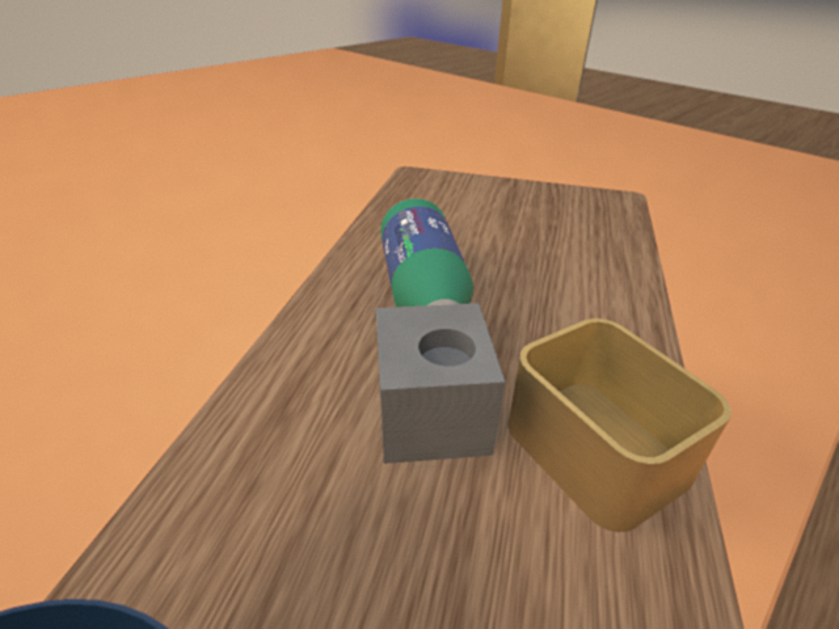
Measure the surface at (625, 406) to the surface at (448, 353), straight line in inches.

4.3

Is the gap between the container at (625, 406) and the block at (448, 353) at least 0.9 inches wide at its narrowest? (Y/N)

N

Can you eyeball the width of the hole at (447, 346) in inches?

1.1

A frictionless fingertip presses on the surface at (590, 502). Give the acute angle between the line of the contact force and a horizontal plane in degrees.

0

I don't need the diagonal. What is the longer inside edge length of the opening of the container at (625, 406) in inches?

3.1

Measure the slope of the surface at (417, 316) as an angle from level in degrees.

0

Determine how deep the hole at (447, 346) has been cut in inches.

0.5

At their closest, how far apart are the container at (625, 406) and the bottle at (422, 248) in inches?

1.9

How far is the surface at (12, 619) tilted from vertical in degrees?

2

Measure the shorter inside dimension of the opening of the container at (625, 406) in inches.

2.4

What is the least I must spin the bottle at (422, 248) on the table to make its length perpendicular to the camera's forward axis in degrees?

81

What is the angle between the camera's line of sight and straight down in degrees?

53

